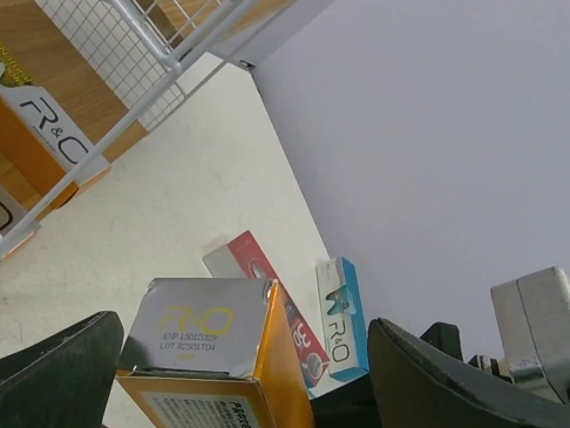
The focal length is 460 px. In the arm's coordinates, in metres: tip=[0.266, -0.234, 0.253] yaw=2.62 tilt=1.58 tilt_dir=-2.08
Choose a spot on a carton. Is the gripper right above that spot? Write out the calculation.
Carton: at (215, 376)
Where the gripper would land: (242, 326)
Error right in the picture ~ -0.007 m
Error up in the picture ~ -0.020 m
Picture right, in the arm's axes = (cos(yaw), sin(yaw)) = (cos(2.62), sin(2.62)) = (-0.867, 0.498)
Picture up, in the arm's axes = (-sin(yaw), cos(yaw)) = (-0.498, -0.867)
Move = error right * picture right + error up * picture up = -0.007 * (-0.867, 0.498) + (-0.020) * (-0.498, -0.867) = (0.016, 0.014) m
Target = tip + move = (0.266, -0.234) + (0.016, 0.014) = (0.282, -0.220) m
Distance to move = sqrt(0.016**2 + 0.014**2) = 0.021 m
Lined up (within 0.02 m)? 0.021 >= 0.02, so no
